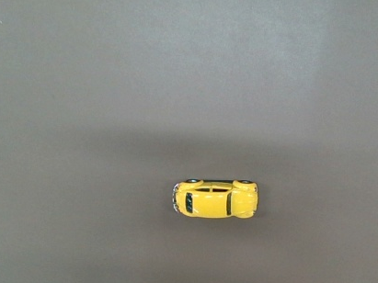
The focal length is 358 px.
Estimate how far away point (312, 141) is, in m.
0.46
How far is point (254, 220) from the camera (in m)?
0.48
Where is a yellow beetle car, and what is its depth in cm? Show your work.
Position in the image: (215, 199)
Opposite edges: (172, 198), (257, 198)
Apparent size = 257 - 172 = 85 px
Physical size ~ 10.9 cm
Distance = focal length * physical size / apparent size = 358 * 10.9 / 85 = 45.9 cm
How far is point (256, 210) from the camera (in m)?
0.48
